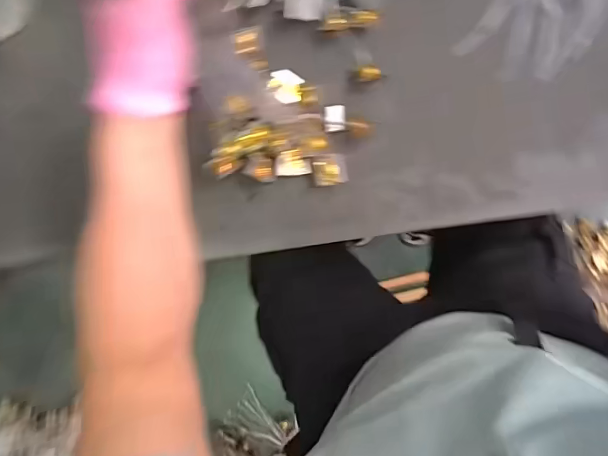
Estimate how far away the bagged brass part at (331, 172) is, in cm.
52.3
